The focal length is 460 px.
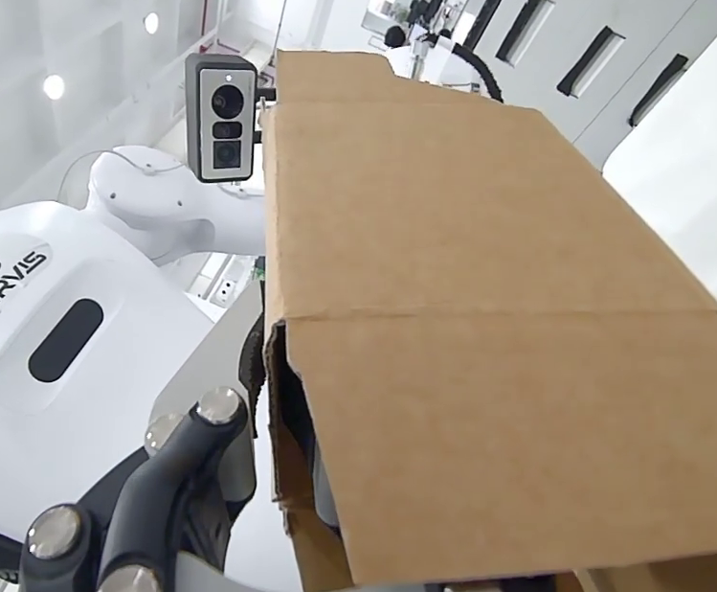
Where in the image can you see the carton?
(467, 263)

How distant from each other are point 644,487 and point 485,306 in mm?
36

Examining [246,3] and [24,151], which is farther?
[246,3]

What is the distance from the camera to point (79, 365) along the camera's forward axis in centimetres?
29.6

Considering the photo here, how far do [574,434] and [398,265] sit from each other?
41mm

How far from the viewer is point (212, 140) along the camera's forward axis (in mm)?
249

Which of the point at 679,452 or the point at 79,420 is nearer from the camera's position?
the point at 679,452

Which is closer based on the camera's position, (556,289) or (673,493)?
(673,493)

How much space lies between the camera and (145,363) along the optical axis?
33.5 cm

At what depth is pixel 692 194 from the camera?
474 mm

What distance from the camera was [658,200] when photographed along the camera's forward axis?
0.517 meters

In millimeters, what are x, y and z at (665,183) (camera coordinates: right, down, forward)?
(332, -121, 516)

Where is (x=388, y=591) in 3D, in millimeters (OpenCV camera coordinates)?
(4, 39, 60)

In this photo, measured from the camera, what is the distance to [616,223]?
103 mm

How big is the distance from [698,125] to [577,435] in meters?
0.577

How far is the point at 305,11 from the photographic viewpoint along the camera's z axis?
22.049 feet

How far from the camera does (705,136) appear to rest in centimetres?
48.6

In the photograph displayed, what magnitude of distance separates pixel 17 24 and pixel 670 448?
5.545 metres
